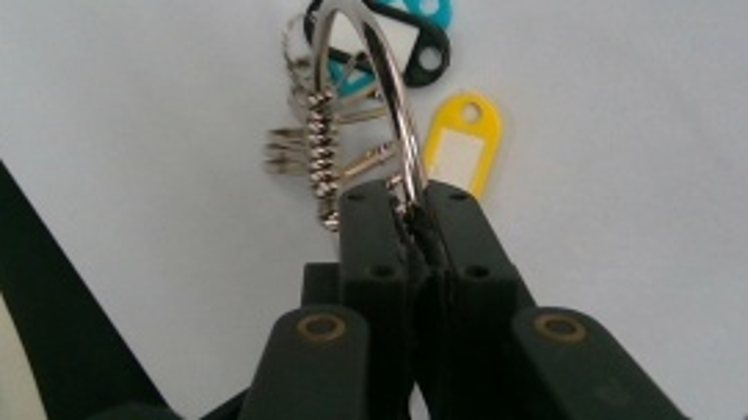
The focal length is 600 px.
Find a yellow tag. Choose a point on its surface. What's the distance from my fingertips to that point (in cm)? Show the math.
Where the fingertips would meet: at (399, 230), depth ≈ 11.2 cm
Yellow tag: at (465, 134), depth ≈ 18.8 cm
Ahead = object depth − fingertip depth = 18.8 − 11.2 = 7.6 cm
Right of the fingertips ≈ 2.6 cm
Down from the fingertips ≈ -2.6 cm
Distance = √(ahead² + right² + down²) = √(7.6² + 2.6² + (-2.6)²) = 8.4 cm
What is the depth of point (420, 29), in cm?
18.7
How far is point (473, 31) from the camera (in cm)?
18.8
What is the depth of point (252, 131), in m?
0.21
